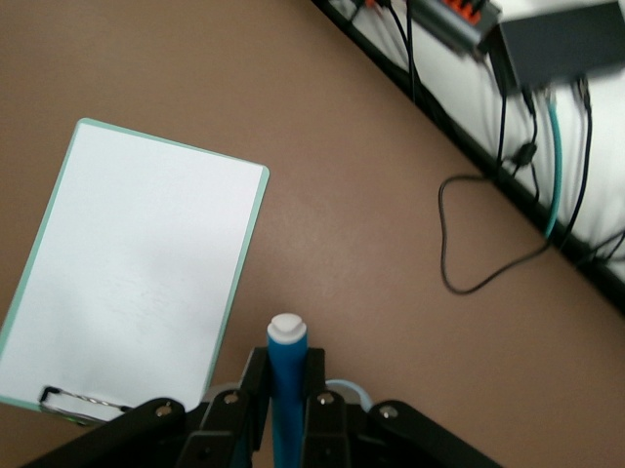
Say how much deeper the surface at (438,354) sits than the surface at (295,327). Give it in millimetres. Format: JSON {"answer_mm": 264}
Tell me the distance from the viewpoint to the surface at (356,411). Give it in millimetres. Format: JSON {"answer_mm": 119}
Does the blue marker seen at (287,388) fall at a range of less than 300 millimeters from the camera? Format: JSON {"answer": true}
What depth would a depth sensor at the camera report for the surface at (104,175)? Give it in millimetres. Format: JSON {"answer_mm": 414}
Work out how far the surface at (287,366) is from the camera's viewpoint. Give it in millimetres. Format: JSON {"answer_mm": 143}
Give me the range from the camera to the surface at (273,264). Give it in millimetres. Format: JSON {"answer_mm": 411}
